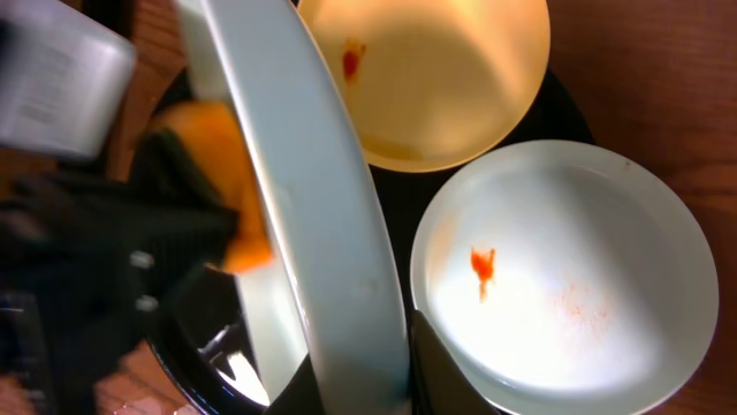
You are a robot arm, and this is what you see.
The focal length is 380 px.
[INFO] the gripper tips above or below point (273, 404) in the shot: above
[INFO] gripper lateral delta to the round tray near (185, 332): left: 5.5 in
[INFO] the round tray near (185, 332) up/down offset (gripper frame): down: 5.4 in
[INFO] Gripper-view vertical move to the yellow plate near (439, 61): up
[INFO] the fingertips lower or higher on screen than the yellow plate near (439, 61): lower
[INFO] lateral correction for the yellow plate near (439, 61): right: 2.2 in
